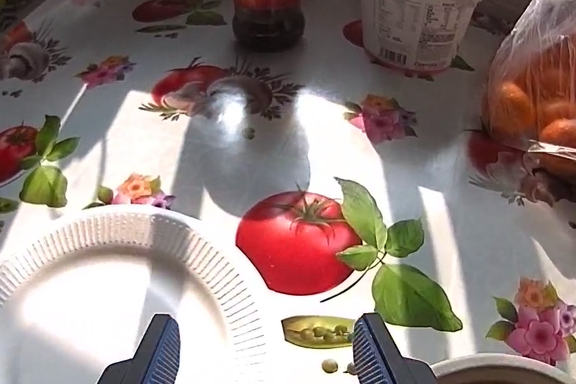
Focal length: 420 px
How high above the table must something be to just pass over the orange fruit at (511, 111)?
3.9 centimetres
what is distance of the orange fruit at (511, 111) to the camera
24.8 centimetres
